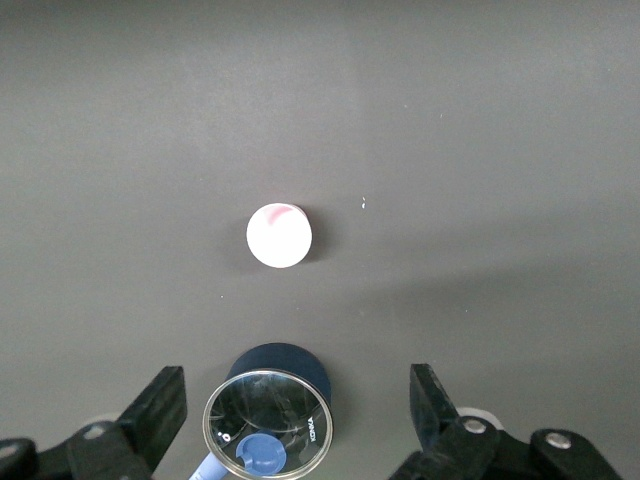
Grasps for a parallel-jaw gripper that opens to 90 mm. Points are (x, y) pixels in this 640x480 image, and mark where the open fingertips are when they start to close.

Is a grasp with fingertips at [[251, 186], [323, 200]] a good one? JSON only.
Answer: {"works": false, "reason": "slips"}

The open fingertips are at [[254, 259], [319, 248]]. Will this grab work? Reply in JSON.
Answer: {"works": true}

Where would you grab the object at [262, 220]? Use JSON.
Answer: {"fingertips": [[252, 209], [311, 252]]}

